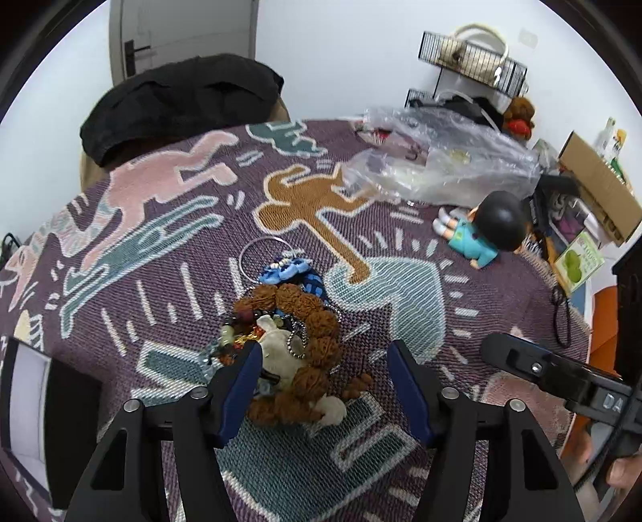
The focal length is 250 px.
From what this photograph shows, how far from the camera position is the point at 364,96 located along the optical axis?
2.475ft

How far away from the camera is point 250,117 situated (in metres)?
0.42

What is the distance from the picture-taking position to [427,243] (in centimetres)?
24.9

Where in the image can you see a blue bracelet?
[289, 273]

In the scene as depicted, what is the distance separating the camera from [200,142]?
0.940 feet

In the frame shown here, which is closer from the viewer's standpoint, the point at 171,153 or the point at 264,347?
the point at 264,347

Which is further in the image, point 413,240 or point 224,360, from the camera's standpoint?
point 413,240

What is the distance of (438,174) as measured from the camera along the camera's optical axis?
0.23 meters

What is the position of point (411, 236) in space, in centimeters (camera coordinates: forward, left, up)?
(25.2, -9.6, 4.6)

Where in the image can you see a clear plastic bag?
[441,164]

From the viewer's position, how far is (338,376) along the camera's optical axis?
16.1cm

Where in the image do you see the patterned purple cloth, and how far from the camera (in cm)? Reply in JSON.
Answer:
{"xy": [461, 313], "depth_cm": 19.9}

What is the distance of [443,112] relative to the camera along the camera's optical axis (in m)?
0.27

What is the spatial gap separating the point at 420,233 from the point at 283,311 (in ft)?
0.60

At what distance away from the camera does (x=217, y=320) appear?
175mm

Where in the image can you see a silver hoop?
(261, 257)

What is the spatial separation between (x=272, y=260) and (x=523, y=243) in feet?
1.09

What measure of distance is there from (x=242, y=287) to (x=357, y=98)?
951mm

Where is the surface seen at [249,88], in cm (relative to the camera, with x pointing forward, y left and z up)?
(39.2, 15.7, 40.6)

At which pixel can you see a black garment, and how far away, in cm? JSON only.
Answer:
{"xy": [180, 100], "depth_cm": 35.4}

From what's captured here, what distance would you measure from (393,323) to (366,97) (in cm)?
93.1

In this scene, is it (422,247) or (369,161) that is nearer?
(422,247)
